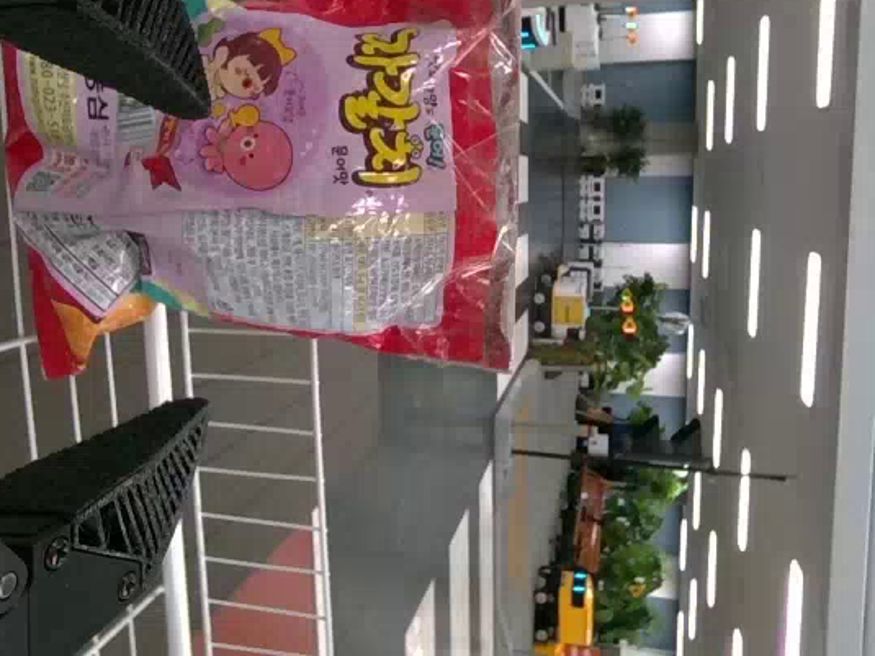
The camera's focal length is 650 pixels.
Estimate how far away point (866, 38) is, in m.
0.255
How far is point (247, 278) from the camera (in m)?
0.252
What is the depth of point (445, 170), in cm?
25.4
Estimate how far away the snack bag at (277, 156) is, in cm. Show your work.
True span ≈ 20.9 cm
Opposite edges: (7, 160), (515, 153)
Apparent span = √((515 − 7)² + (160 − 153)²) = 508 px
Depth = focal length × true span / apparent span = 650 × 20.9 / 508 = 26.7 cm
